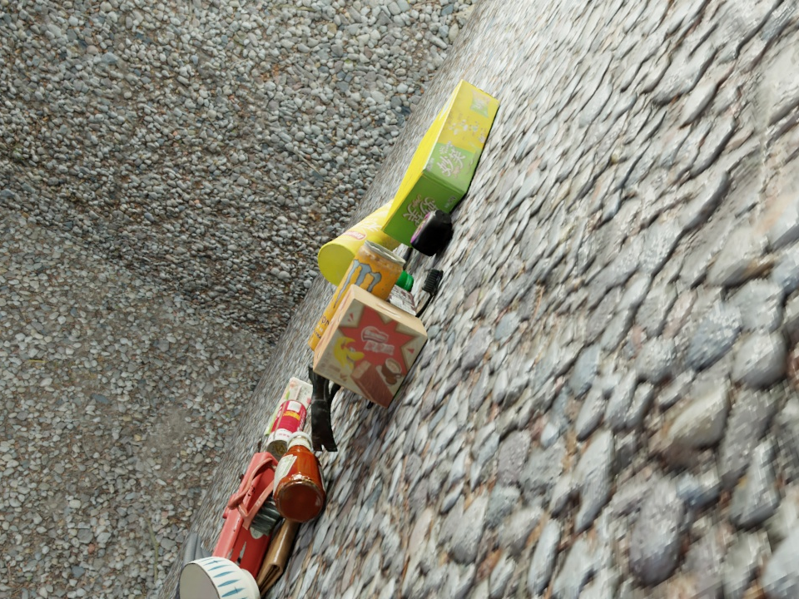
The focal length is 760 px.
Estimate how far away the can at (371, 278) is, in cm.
90.7
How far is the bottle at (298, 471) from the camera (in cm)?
96.4
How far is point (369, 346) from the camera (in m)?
0.808
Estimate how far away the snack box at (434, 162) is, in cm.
112.8
